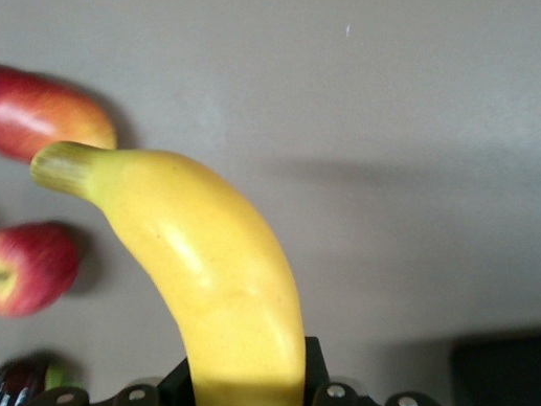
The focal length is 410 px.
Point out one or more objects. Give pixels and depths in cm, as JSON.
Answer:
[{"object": "banana", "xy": [217, 278], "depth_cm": 11.1}]

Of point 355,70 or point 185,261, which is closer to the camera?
point 185,261

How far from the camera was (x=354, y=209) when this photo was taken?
322 millimetres

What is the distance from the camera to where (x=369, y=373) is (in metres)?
0.341

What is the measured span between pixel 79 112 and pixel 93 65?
0.185 ft

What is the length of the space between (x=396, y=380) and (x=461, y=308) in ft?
0.276

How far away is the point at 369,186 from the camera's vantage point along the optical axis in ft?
1.043

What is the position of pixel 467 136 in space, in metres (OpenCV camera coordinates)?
(0.149, -0.050, 0.304)

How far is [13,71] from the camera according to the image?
297mm

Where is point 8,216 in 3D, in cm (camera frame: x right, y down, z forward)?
(-22.9, 1.2, 35.9)

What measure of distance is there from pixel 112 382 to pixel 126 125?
0.768 feet

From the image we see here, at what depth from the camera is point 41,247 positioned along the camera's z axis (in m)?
0.308

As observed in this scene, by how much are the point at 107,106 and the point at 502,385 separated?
36.1 cm

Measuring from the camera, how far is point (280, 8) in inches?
12.07

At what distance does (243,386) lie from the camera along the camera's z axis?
11.2 centimetres

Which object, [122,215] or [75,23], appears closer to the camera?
[122,215]

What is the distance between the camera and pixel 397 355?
33.6 centimetres

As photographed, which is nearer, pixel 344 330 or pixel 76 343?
pixel 344 330
